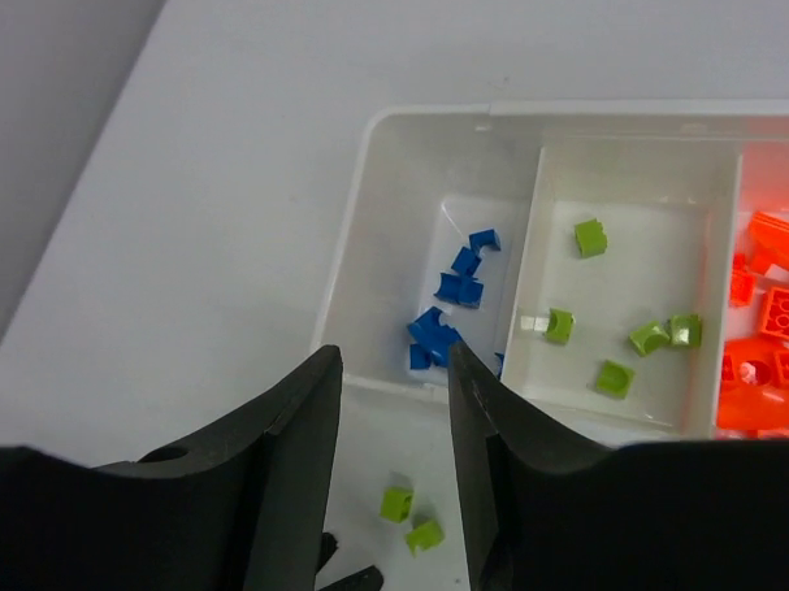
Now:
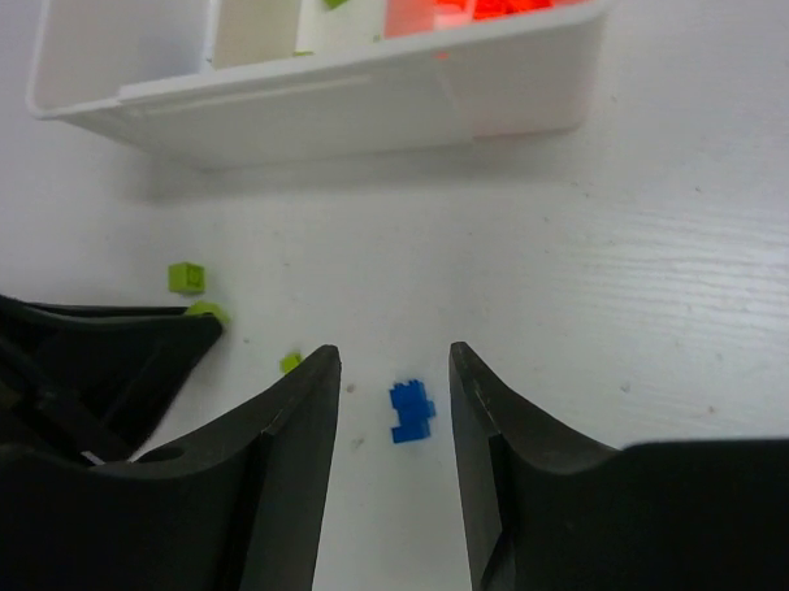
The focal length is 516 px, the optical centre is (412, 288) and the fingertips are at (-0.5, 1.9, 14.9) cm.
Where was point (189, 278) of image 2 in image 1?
[404, 510]
